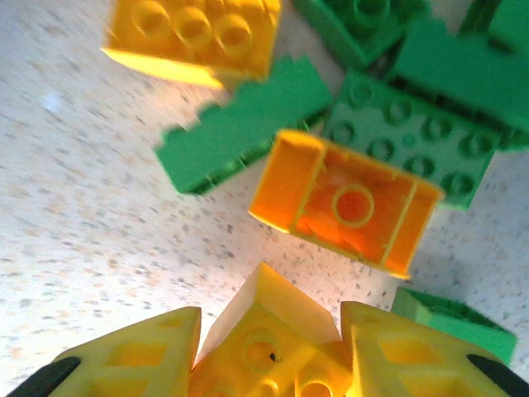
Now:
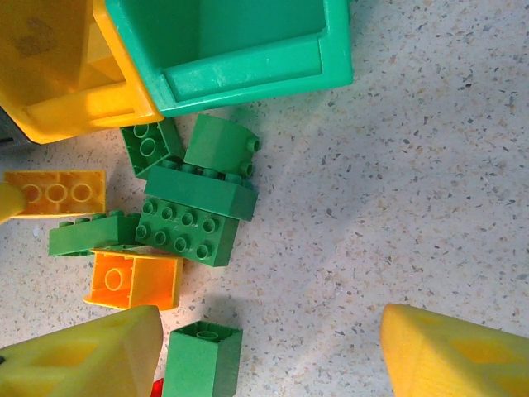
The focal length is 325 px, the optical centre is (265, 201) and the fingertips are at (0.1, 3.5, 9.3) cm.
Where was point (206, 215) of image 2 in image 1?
[468, 129]
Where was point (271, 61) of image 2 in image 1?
out of view
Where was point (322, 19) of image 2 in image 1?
out of view
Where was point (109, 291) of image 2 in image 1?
[340, 224]
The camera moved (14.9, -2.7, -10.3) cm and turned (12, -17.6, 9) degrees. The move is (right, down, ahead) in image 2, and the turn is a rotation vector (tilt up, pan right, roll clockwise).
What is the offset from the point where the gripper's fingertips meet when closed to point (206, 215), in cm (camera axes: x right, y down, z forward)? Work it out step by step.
Same point in image 1: (468, 129)
Lens distortion: small
Without the rotation = (468, 129) rotated by (-12, 17.6, -9) degrees = (618, 141)
Parallax in x = 618 − 206 = 412 px
Pixels from centre = 618 − 265 = 353 px
Depth = (focal length × move right − pixels from centre × move ahead) / parallax = (325 × 14.9 − 353 × (-10.3)) / 412 = (4842.5 − (-3635.9)) / 412 = 8478.4 / 412 = 20.6 cm
Right of the camera = (x − centre x) × depth / focal length = (206 − 265) × 20.6 / 325 = -3.7 cm
Down from the camera = (y − centre y) × depth / focal length = (215 − 201) × 20.6 / 325 = 0.9 cm
Offset = (right, down, depth) − fingertips = (-3.7, 0.9, 20.6) − (0.1, 3.5, 9.3) = (-3.8, -2.6, 11.3) cm
If I closed now, would that point be between the fingertips? no
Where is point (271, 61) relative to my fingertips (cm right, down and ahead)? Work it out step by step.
Same point in image 1: out of view, so can't triangulate
Estimated depth ≈ 17.4 cm
Right of the camera = (x − centre x) × depth / focal length = (271 − 265) × 17.4 / 325 = 0.3 cm
Down from the camera = (y − centre y) × depth / focal length = (61 − 201) × 17.4 / 325 = -7.5 cm
Offset = (right, down, depth) − fingertips = (0.3, -7.5, 17.4) − (0.1, 3.5, 9.3) = (0.2, -11.0, 8.1) cm
If I closed now, would that point be between the fingertips? no
